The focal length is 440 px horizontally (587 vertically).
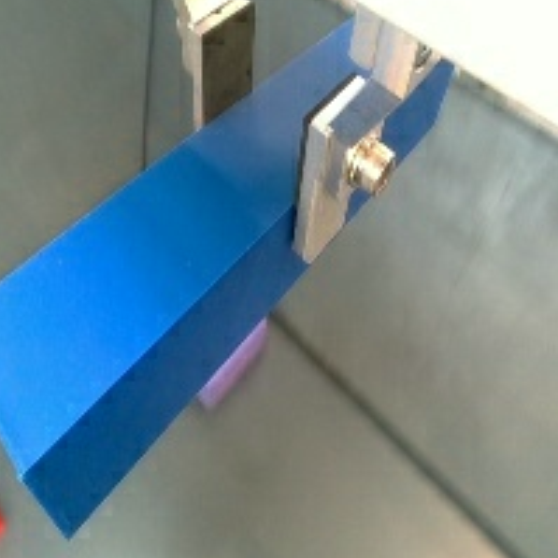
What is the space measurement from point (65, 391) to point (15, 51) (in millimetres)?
361

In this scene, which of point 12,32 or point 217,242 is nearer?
point 217,242

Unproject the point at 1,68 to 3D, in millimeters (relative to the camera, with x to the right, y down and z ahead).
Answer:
(-241, -137, 357)

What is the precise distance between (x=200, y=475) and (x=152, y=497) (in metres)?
0.037

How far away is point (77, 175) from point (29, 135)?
0.049 m

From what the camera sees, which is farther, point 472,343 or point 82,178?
point 82,178

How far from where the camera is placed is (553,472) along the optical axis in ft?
1.073

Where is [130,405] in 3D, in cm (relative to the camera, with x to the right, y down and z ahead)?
(-4.0, 2.6, 11.6)

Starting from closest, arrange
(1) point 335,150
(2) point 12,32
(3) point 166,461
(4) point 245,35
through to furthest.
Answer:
(1) point 335,150
(4) point 245,35
(3) point 166,461
(2) point 12,32

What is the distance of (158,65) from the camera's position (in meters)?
0.450

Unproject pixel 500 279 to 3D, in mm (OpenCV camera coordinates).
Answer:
(163, 0, 339)

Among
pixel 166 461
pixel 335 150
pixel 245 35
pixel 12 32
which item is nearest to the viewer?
pixel 335 150

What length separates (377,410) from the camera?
0.365 metres

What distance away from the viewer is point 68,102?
0.397 metres

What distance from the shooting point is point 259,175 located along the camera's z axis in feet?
0.484

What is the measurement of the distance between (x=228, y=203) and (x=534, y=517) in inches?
12.24

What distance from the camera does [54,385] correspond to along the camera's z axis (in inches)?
4.04

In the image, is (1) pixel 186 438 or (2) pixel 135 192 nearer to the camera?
(2) pixel 135 192

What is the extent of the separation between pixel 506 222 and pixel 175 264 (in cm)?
29.2

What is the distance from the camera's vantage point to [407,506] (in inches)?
13.49

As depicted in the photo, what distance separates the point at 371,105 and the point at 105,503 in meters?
0.292

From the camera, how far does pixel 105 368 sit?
107 mm

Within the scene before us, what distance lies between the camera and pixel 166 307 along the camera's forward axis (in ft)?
0.388
